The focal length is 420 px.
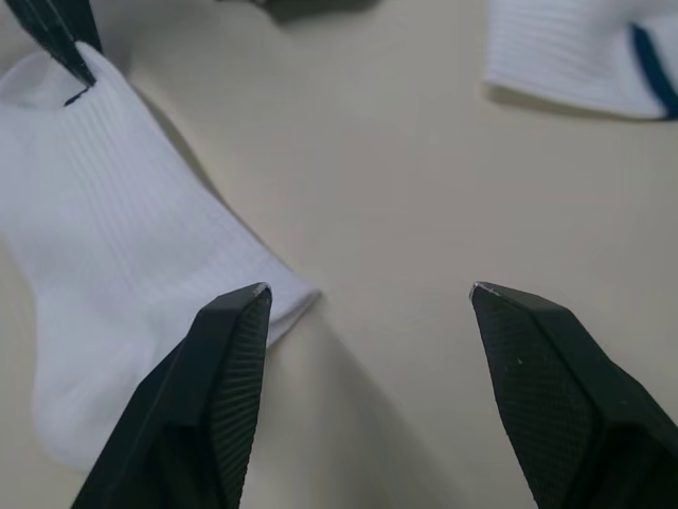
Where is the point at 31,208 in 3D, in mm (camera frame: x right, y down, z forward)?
(-127, -18, 168)

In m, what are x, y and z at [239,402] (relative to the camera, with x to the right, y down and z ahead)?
(-0.017, 0.026, 0.072)

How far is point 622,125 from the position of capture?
0.144m

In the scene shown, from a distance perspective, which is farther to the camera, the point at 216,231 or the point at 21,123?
the point at 21,123

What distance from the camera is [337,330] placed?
0.421ft

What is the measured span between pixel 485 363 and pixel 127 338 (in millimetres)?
110

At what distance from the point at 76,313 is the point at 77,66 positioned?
0.118 metres

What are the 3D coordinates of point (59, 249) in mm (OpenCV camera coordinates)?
(-106, -1, 155)

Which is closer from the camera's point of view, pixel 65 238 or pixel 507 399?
pixel 507 399

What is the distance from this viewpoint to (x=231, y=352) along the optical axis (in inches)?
2.72

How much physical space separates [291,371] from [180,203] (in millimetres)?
78

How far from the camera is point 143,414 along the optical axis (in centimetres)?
6.2

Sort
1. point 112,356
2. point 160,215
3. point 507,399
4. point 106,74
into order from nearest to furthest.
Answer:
point 507,399, point 112,356, point 160,215, point 106,74

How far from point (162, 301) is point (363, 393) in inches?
2.89

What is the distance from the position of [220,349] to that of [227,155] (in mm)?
114

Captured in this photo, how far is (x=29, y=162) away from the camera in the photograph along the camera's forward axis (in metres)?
0.180

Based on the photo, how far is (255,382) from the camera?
8.9 centimetres

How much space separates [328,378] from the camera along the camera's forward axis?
12.2 cm

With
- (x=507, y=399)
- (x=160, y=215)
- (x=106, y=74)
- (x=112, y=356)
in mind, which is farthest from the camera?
(x=106, y=74)

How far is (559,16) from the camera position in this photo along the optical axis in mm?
156

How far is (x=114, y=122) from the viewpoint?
0.182 m

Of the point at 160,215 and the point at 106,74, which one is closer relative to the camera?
the point at 160,215

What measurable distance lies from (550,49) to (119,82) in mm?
184
